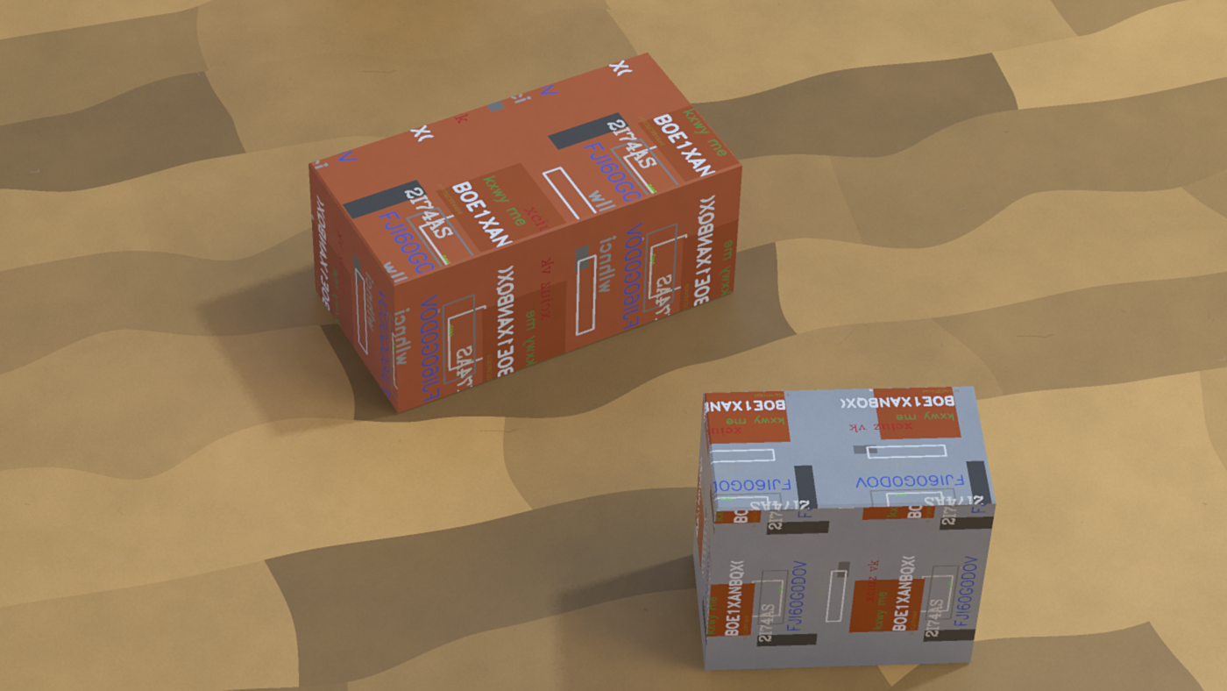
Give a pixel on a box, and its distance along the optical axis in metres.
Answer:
[840, 527], 1.013 metres

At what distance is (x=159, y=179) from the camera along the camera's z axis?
1.225 metres

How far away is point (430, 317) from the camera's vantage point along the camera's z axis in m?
1.114

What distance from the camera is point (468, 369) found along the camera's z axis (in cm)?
114.3

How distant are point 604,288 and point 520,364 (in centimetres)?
4.1

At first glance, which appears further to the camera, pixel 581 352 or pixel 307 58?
pixel 307 58

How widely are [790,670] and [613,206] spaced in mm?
179

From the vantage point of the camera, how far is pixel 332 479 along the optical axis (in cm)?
111.7

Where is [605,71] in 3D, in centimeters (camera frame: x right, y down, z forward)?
(-0.3, -10.1, 117.7)

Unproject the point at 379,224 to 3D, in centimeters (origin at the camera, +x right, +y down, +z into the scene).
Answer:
(-8.1, -4.2, 111.6)

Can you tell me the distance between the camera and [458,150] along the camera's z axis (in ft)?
3.754

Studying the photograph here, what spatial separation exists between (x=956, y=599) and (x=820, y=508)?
66mm

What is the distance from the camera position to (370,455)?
1.125 meters

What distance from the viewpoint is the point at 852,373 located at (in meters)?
1.160

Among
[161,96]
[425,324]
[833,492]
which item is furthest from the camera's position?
[161,96]

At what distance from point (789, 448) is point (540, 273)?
0.145m

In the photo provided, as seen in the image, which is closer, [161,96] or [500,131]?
[500,131]

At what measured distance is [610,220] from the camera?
3.700 ft
